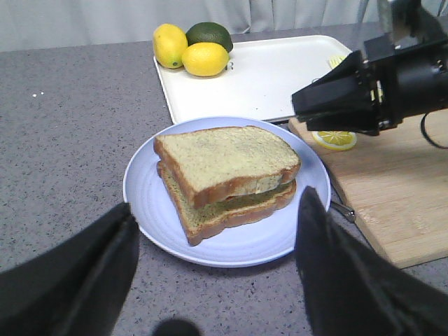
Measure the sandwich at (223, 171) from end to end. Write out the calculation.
Physical span ≈ 14.5 cm
Endpoints: (168, 193), (289, 146)
Apparent span = √((289 − 168)² + (193 − 146)²) = 130 px
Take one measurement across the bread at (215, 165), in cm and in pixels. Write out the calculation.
Physical span ≈ 14.0 cm
Endpoints: (170, 172), (297, 155)
Apparent span = √((297 − 170)² + (172 − 155)²) = 128 px
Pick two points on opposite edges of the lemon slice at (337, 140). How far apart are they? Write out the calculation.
Physical span ≈ 5.4 cm
Endpoints: (316, 140), (356, 140)
Apparent span = 356 − 316 = 40 px
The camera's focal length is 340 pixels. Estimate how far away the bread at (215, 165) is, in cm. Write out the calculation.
Depth = focal length × physical span / apparent span = 340 × 14.0 / 128 = 37.2 cm
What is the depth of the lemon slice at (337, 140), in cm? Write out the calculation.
Depth = focal length × physical span / apparent span = 340 × 5.4 / 40 = 45.9 cm
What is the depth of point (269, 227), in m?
0.36
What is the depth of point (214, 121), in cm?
46.2
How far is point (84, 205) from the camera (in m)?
0.38
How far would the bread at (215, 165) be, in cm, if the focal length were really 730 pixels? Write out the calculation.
Depth = focal length × physical span / apparent span = 730 × 14.0 / 128 = 79.8 cm
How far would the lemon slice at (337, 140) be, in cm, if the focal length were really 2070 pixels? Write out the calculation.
Depth = focal length × physical span / apparent span = 2070 × 5.4 / 40 = 279.4 cm
